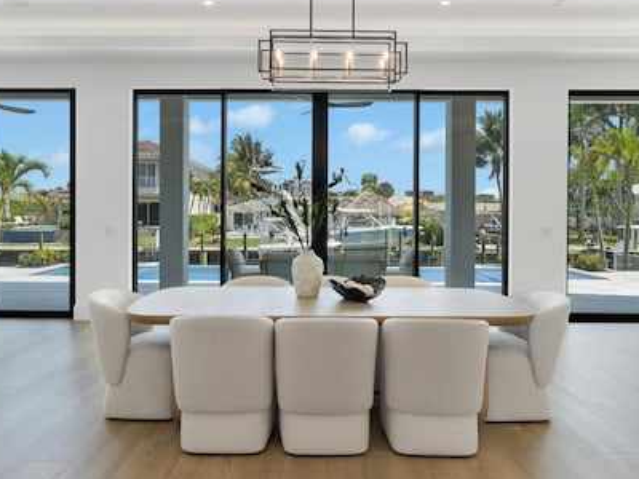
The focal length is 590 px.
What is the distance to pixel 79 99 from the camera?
621cm

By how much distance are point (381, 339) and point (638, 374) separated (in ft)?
8.23

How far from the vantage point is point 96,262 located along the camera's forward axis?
6287mm

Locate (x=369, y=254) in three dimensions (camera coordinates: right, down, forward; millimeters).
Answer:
(549, 161, 6524)

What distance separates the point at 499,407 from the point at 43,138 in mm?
5407

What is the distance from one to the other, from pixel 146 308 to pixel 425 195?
12.9 feet

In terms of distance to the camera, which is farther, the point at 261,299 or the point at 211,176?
the point at 211,176

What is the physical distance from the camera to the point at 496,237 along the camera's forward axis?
257 inches

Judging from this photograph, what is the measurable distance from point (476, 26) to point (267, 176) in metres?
2.61

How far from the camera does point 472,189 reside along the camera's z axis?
6.58 meters

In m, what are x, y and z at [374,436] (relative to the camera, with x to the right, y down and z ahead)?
(0.29, 1.04, 3.20)

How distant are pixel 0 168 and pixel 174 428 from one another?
447 cm

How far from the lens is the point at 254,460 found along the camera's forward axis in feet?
9.45

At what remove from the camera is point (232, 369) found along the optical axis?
2.79 metres

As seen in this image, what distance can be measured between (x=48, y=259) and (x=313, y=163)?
3079 millimetres

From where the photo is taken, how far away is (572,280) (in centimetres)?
649

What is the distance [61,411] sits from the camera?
11.6 ft

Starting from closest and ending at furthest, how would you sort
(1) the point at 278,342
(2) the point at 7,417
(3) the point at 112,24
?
(1) the point at 278,342 → (2) the point at 7,417 → (3) the point at 112,24

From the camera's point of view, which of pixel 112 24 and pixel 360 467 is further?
pixel 112 24

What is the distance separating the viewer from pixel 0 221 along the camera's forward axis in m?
6.41

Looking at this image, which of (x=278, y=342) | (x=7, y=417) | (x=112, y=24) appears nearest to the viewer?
(x=278, y=342)

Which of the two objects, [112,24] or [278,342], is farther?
[112,24]

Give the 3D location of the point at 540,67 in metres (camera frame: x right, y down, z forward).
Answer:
(2.33, -1.81, 6.21)
